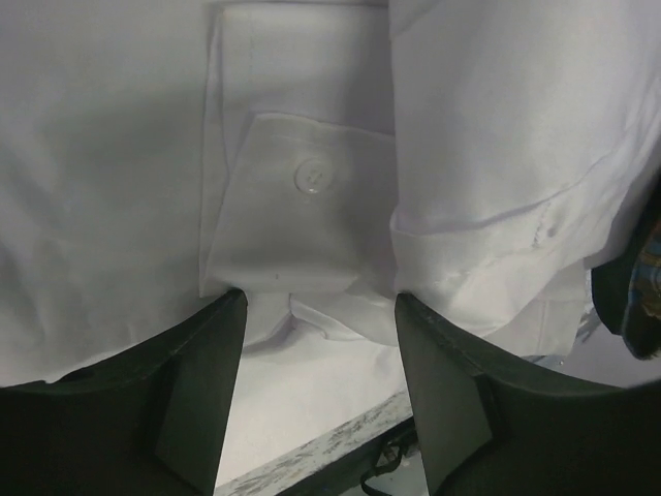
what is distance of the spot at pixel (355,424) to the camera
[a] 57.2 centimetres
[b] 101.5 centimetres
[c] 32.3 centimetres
c

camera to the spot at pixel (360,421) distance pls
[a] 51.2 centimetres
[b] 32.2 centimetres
b

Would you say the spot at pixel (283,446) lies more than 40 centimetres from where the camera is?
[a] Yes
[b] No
b

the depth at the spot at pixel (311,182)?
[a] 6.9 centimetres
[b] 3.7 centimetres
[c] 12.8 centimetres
c

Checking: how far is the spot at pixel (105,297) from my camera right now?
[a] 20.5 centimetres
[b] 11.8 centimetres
b

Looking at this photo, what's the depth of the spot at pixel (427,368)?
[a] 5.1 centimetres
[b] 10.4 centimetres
b

